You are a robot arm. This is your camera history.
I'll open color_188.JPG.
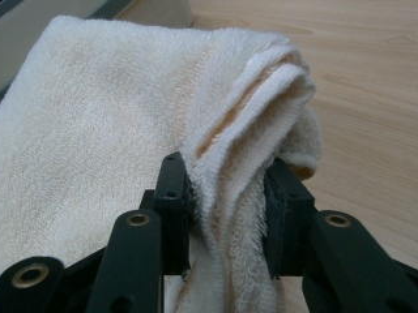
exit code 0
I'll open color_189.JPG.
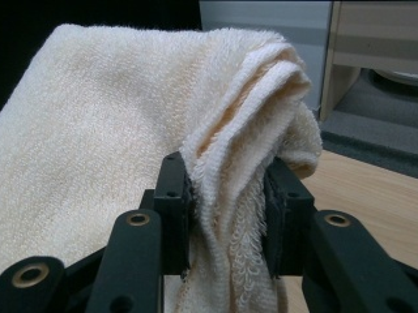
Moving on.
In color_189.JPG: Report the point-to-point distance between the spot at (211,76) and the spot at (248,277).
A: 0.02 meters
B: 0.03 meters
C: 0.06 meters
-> C: 0.06 meters
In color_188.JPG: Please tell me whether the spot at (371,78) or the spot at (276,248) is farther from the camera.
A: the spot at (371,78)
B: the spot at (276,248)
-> A: the spot at (371,78)
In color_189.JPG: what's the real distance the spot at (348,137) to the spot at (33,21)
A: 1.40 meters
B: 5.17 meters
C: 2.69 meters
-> A: 1.40 meters
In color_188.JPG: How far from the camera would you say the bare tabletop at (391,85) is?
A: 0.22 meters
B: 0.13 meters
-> A: 0.22 meters
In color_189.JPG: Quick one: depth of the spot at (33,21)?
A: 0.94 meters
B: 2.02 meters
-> A: 0.94 meters
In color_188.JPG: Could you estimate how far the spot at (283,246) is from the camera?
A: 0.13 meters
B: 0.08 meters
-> B: 0.08 meters
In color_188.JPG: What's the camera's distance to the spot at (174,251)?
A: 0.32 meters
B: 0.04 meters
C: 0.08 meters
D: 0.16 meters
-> C: 0.08 meters
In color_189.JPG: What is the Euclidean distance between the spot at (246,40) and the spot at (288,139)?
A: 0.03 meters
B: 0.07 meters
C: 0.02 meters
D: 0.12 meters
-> A: 0.03 meters
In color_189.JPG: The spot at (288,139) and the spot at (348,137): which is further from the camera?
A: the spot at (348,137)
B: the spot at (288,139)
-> A: the spot at (348,137)
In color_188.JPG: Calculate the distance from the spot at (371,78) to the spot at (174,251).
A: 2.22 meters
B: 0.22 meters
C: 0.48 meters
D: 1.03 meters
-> B: 0.22 meters
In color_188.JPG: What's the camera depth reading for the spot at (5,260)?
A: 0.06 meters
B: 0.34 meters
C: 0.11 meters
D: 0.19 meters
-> C: 0.11 meters
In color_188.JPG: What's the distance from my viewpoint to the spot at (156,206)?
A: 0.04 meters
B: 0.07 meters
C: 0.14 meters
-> B: 0.07 meters
